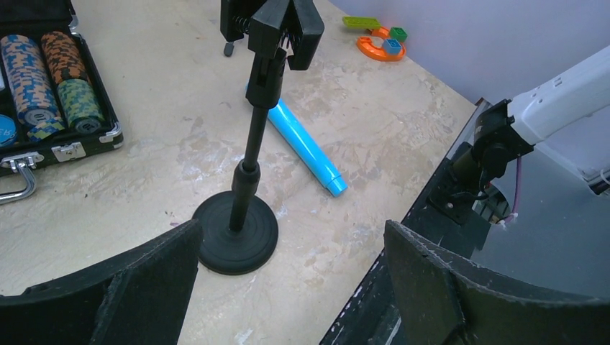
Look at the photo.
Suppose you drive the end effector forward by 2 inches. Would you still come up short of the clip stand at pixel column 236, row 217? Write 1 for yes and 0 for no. 1
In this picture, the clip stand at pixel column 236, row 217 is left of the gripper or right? Left.
